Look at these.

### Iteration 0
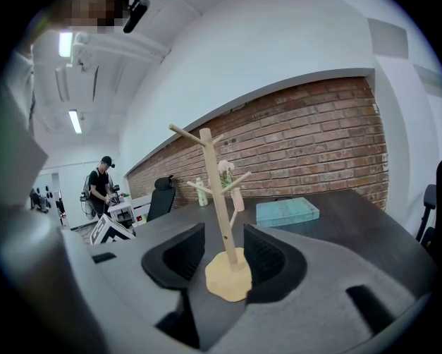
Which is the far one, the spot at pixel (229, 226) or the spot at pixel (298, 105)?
Farther: the spot at pixel (298, 105)
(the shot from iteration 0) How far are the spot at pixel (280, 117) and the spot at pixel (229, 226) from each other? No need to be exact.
The distance is about 69cm.
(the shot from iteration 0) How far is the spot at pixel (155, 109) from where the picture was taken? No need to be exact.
Looks like 112cm.

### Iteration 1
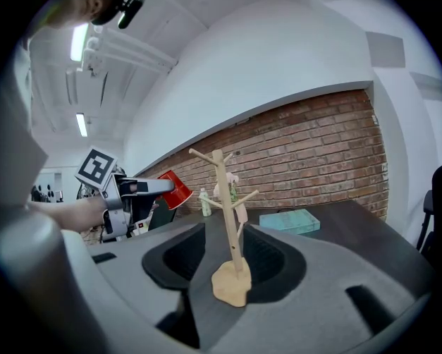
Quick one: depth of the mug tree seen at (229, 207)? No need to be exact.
About 22cm.
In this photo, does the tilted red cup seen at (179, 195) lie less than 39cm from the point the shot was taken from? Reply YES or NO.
YES.

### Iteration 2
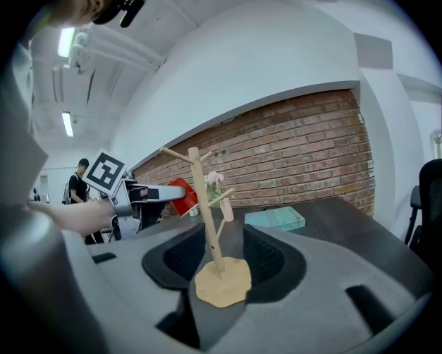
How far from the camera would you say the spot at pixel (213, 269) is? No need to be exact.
Estimated at 25cm.
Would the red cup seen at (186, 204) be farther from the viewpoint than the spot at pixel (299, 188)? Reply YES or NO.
NO.
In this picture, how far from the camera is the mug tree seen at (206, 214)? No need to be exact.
Roughly 21cm.
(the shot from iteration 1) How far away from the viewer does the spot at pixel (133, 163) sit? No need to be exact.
Roughly 230cm from the viewpoint.
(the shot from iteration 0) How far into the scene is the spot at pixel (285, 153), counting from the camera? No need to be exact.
It's about 59cm away.

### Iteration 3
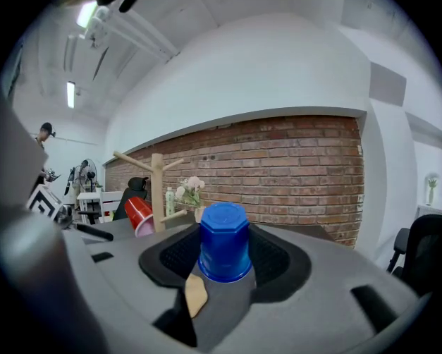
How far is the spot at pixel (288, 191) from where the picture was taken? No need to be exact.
57cm or so.
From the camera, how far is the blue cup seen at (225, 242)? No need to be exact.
It's roughly 10cm from the lens.
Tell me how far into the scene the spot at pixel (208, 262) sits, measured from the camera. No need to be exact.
Looks like 11cm.
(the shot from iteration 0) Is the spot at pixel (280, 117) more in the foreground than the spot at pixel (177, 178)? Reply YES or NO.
YES.
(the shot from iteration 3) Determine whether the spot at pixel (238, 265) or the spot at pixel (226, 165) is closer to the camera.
the spot at pixel (238, 265)

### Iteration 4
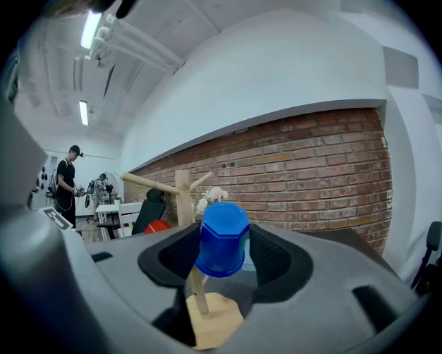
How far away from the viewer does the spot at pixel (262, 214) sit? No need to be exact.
Depth: 62cm.
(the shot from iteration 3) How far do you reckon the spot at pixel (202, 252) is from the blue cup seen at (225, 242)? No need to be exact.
Best guess: 4cm.
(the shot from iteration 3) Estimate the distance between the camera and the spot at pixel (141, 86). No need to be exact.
The spot at pixel (141, 86) sits about 131cm away.
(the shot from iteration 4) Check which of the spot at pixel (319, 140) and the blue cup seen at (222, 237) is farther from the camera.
It would be the spot at pixel (319, 140).
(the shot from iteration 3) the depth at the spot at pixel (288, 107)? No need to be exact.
Roughly 45cm from the viewpoint.
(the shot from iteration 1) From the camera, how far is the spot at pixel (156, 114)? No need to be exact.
Somewhere near 135cm.
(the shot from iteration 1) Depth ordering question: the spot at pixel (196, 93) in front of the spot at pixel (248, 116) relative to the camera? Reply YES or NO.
NO.
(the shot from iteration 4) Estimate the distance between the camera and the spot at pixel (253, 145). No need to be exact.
Depth: 66cm.
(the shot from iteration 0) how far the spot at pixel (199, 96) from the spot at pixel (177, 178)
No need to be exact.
approx 94cm
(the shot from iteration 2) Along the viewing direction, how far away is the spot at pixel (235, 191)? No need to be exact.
80cm, roughly.
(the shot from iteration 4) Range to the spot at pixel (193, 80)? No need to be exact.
85cm or so.
